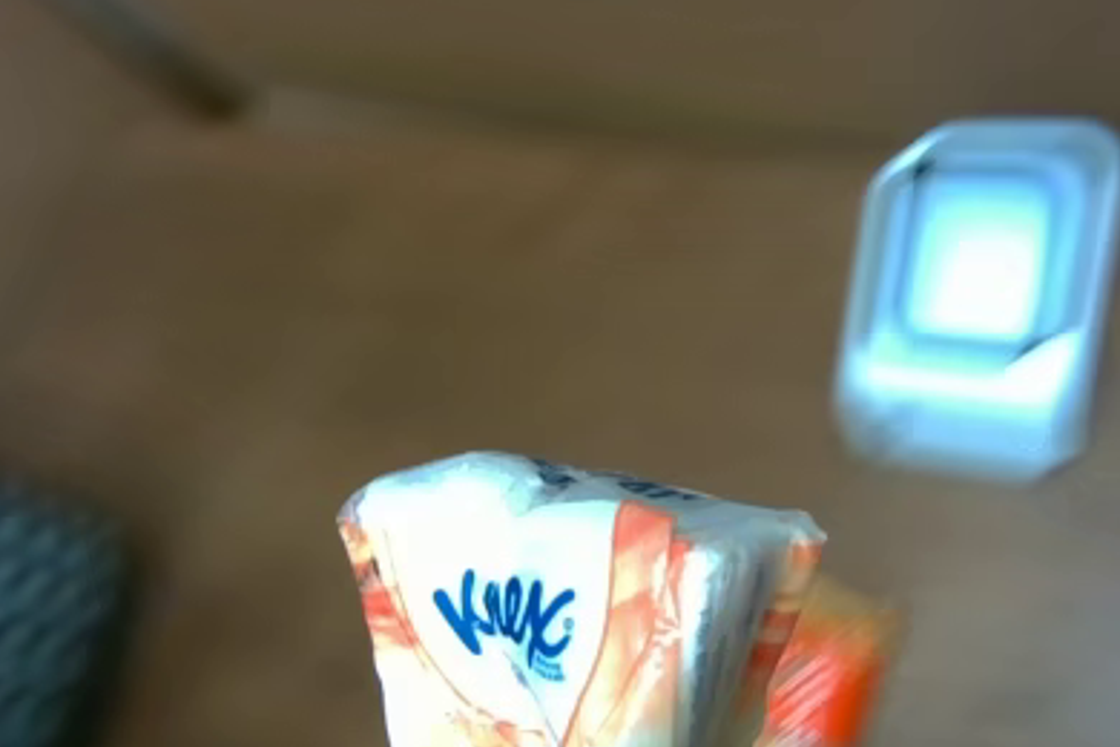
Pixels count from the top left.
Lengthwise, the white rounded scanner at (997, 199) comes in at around 0.152 meters.
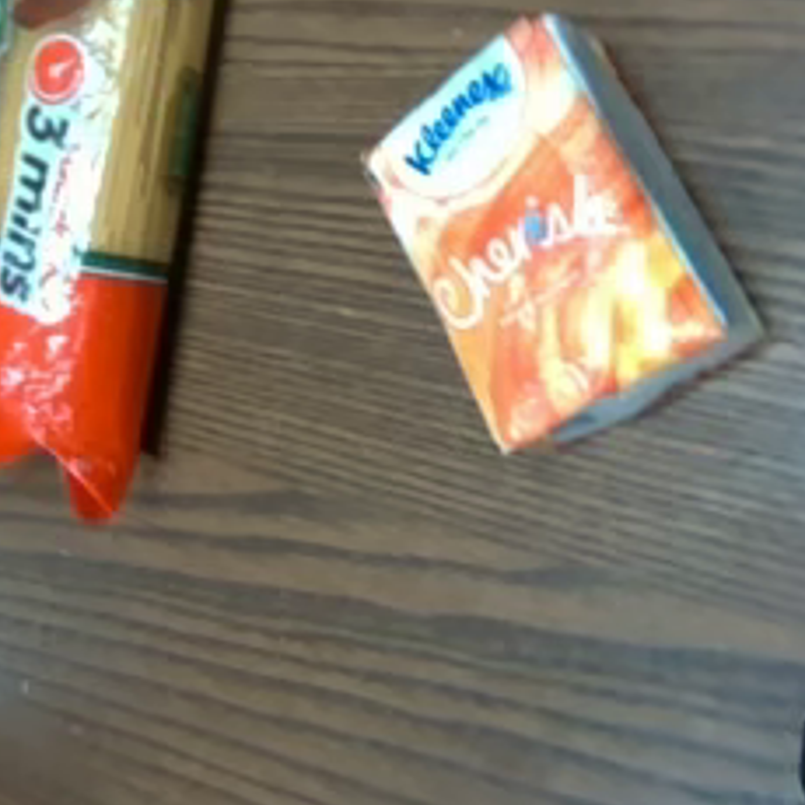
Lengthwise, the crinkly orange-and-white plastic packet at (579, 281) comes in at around 0.078 meters.
